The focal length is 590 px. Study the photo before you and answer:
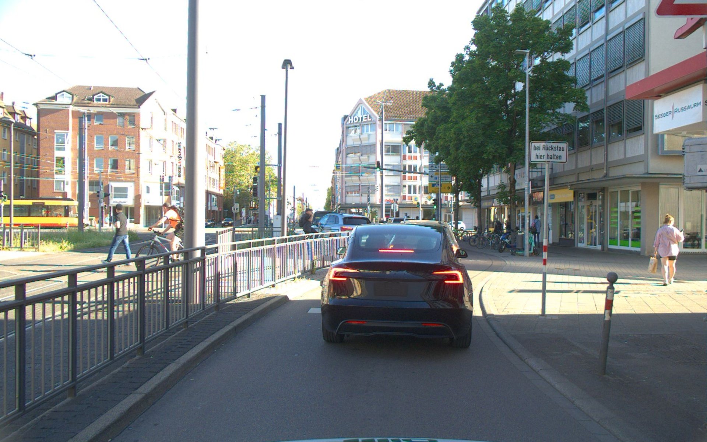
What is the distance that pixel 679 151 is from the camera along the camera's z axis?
25091mm

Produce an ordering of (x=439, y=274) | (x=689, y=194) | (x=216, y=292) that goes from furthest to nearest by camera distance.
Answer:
(x=689, y=194) → (x=216, y=292) → (x=439, y=274)

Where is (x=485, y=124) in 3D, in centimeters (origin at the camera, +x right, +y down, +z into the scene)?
(709, -498, 3353)

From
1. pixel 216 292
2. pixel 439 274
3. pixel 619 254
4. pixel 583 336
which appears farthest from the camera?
pixel 619 254

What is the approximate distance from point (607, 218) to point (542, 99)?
657cm

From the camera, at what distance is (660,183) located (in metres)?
25.6

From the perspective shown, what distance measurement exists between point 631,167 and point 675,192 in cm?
398

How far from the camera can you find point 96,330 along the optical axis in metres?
4.92

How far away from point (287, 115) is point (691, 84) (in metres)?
7.68

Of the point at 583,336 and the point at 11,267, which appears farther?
the point at 11,267

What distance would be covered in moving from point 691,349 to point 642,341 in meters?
0.59

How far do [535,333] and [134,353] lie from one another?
506 centimetres

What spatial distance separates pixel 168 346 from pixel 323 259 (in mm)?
8778

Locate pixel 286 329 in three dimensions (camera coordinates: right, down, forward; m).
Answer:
(-1.00, 1.47, 8.19)

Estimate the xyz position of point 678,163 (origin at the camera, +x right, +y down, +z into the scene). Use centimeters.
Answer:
(1376, -222, 2561)

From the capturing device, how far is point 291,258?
1263cm

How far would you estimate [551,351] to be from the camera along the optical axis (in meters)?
6.86

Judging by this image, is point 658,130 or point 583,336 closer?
point 583,336

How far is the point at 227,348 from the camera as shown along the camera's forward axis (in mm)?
6908

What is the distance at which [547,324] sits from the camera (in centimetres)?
859

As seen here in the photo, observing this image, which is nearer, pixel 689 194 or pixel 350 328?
pixel 350 328

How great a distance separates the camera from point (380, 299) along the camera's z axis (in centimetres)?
657

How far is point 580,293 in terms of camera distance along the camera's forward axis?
40.6 feet
